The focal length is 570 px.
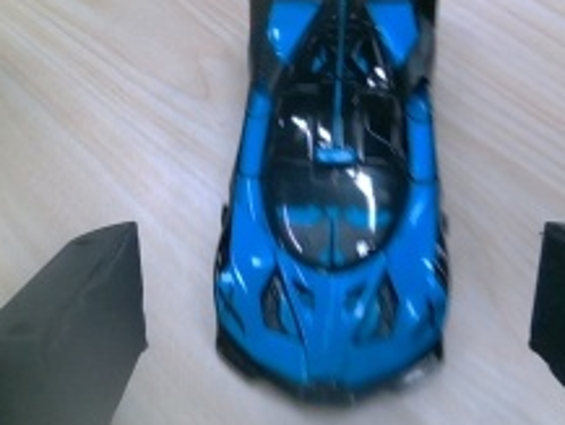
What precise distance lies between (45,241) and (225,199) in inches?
2.52

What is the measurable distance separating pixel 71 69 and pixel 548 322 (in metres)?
0.21

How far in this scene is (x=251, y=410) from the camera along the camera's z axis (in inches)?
6.42

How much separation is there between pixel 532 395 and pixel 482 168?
79 mm

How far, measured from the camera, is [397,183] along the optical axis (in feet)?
0.55

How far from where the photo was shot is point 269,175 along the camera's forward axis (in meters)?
0.17

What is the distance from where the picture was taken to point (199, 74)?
233mm

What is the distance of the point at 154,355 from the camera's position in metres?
0.17

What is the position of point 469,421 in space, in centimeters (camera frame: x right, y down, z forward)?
(5.3, 5.9, 15.8)

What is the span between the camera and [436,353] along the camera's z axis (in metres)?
0.16

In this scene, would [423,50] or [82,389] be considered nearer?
[82,389]

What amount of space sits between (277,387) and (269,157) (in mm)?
69

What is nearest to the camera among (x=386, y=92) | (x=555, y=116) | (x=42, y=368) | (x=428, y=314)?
(x=42, y=368)

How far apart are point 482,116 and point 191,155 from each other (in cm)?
11.0

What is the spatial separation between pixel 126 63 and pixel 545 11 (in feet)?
0.58

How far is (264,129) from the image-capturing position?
0.601ft

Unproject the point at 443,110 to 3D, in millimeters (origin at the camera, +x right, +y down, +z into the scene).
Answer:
(61, -38, 215)

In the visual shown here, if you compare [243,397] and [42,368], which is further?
[243,397]

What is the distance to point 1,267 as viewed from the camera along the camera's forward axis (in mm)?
193

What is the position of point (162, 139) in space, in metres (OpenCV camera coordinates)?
(-0.045, -0.028, 0.217)

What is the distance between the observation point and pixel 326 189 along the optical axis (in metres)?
0.17

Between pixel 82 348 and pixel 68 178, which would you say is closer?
pixel 82 348

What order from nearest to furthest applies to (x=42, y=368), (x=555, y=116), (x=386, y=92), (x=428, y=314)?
(x=42, y=368) → (x=428, y=314) → (x=386, y=92) → (x=555, y=116)
